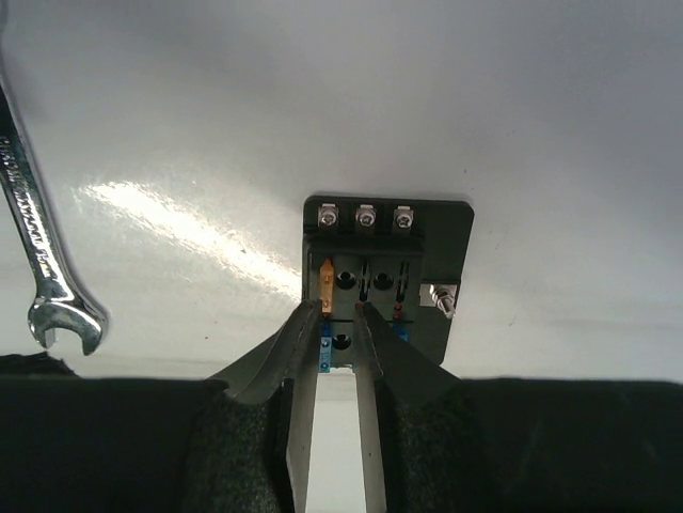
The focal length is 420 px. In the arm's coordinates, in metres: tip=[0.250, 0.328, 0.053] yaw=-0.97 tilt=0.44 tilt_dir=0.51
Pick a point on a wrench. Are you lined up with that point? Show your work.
Wrench: at (62, 305)
Where the gripper would land: (328, 286)
Error right in the image ≈ -0.117 m
Error up in the image ≈ -0.015 m
Image right, in the arm's axes = (cos(yaw), sin(yaw)) = (cos(-0.97), sin(-0.97)) = (0.565, -0.825)
Image up, in the arm's axes = (-sin(yaw), cos(yaw)) = (0.825, 0.565)
Move = error right * image right + error up * image up = -0.117 * (0.565, -0.825) + (-0.015) * (0.825, 0.565) = (-0.078, 0.088) m
New position = tip + move = (0.250, 0.328) + (-0.078, 0.088) = (0.172, 0.416) m
Distance to move = sqrt((-0.078)^2 + 0.088^2) = 0.118 m
Lined up (within 0.02 m)? 0.118 >= 0.02, so no
